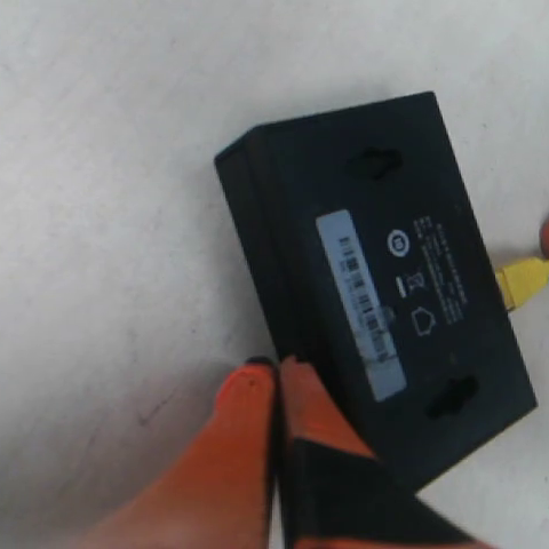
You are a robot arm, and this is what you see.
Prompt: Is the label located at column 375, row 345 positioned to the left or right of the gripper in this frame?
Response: right

